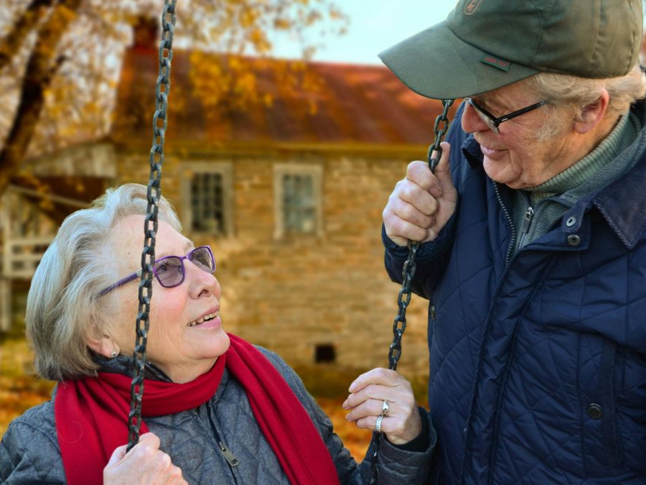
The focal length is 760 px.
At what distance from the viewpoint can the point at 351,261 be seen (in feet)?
49.3

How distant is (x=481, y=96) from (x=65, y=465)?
4.73ft

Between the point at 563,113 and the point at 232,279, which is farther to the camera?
the point at 232,279

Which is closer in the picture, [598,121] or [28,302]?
[598,121]

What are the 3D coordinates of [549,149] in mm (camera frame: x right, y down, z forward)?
(570, -233, 1893)

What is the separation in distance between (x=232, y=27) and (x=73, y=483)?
9.07 m

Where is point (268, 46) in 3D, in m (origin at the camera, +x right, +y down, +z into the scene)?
(-0.75, -2.71, 10.55)

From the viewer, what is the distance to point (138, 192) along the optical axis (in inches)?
93.6

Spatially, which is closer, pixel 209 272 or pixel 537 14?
pixel 537 14

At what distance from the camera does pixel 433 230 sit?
7.08 ft

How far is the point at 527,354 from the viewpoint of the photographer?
6.31ft

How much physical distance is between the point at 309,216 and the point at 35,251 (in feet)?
19.7

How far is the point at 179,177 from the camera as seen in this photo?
14.6 metres

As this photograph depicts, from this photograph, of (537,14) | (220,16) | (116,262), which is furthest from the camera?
(220,16)

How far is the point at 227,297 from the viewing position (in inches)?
572

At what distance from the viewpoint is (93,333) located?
2.22 m

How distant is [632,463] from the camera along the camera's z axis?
1.86 meters

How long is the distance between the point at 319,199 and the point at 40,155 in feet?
17.3

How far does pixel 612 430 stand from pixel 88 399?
4.65 feet

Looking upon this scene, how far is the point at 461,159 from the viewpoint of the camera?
228 centimetres

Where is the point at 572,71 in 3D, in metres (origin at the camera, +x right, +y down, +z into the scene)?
(0.59, -0.40, 1.77)

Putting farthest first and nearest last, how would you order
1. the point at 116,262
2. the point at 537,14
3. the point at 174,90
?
the point at 174,90
the point at 116,262
the point at 537,14

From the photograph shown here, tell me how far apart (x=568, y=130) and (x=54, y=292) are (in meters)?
1.49
